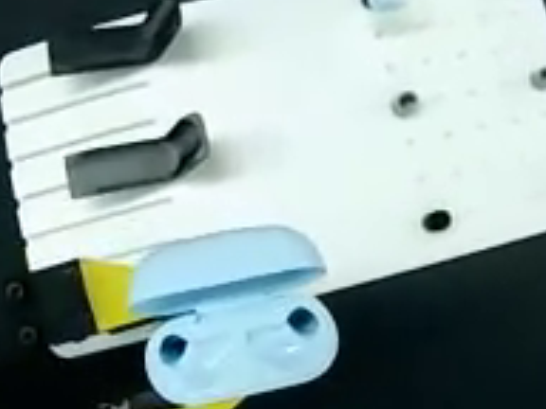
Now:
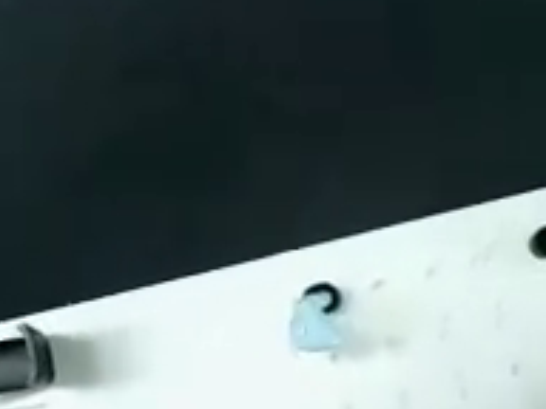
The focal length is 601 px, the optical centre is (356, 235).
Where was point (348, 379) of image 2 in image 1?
[389, 48]
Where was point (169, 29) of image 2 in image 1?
out of view
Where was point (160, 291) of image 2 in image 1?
out of view
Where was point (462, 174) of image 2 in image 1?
out of view
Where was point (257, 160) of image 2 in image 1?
out of view
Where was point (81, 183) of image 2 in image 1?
out of view
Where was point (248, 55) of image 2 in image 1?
out of view
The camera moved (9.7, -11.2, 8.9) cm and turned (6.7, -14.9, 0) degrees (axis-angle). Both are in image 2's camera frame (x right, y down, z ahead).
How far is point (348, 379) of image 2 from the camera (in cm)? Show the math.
Same point in image 1: (389, 48)
Lens distortion: too large to triangulate
Estimated depth ≈ 20.4 cm
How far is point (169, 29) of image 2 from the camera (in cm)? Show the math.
Same point in image 1: out of view, so can't triangulate
Estimated depth ≈ 24.4 cm
